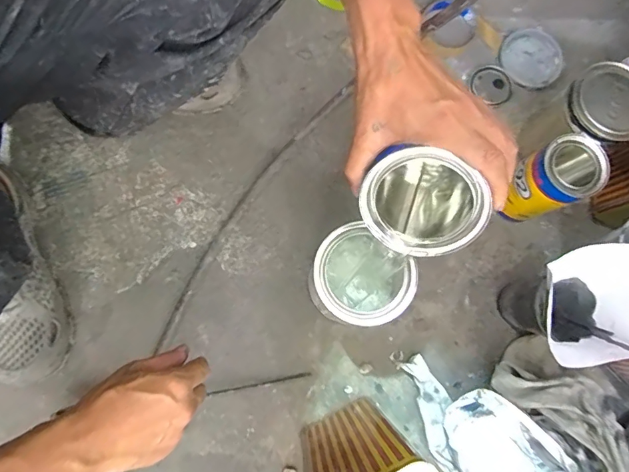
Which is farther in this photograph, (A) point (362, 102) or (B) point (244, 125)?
(B) point (244, 125)

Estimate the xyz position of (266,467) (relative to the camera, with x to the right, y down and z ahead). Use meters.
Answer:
(-0.058, 0.279, 0.525)

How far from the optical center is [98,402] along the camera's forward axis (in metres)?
0.333

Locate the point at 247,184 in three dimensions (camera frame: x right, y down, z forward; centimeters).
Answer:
(-9.2, -7.1, 59.7)

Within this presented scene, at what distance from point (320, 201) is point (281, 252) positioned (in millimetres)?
88

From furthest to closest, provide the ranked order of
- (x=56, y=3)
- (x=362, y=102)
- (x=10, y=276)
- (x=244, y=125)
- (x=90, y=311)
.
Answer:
1. (x=244, y=125)
2. (x=90, y=311)
3. (x=10, y=276)
4. (x=362, y=102)
5. (x=56, y=3)

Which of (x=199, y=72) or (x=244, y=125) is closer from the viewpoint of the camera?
(x=199, y=72)

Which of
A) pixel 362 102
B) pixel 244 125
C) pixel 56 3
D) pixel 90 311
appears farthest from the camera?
pixel 244 125

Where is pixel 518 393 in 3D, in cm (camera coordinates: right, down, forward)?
(23.3, 18.1, 50.7)

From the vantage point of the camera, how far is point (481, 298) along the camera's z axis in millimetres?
578

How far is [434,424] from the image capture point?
20.54 inches

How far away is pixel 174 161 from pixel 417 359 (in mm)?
410

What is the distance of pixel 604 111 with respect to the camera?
50.9 centimetres

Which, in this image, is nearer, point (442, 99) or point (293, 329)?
point (442, 99)

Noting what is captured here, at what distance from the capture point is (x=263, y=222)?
58.3 centimetres

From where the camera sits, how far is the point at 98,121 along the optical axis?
526 mm

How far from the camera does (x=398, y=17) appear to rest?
0.320m

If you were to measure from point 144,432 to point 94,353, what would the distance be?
0.780 feet

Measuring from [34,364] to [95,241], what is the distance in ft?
0.530

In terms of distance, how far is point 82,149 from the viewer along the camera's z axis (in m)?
0.582

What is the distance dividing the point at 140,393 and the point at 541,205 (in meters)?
0.476

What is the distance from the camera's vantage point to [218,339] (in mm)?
550

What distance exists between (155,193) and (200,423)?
0.300m
